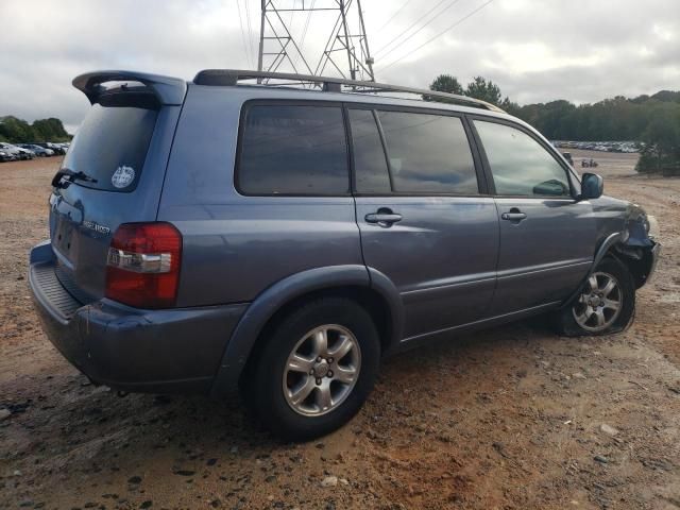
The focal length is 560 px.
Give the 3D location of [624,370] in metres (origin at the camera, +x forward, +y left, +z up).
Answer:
(3.86, -1.97, -0.80)

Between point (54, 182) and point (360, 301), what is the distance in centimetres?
184

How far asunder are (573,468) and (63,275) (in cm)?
275

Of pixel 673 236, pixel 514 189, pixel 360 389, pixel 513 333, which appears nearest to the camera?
pixel 360 389

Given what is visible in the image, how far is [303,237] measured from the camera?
8.70 ft

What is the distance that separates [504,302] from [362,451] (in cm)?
149

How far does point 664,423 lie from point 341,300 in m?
1.97

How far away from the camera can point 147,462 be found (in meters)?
2.73

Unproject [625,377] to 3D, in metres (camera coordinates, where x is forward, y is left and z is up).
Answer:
(3.74, -1.92, -0.82)

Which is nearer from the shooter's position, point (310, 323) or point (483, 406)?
point (310, 323)

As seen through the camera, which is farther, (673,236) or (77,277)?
(673,236)

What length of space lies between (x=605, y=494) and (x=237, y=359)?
5.82 ft

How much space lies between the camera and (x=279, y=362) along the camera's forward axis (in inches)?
104

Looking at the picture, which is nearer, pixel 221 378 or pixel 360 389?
pixel 221 378

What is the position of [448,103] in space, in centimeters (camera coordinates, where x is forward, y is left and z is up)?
(375, -73, 102)

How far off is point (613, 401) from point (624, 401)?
0.21ft

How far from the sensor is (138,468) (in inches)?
106

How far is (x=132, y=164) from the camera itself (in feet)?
8.24

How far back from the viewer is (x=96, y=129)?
2.98 m

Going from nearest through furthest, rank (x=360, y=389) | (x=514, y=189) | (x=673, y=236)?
(x=360, y=389), (x=514, y=189), (x=673, y=236)

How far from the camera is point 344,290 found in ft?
9.52

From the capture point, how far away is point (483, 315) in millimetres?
3658

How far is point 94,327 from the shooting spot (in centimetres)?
236
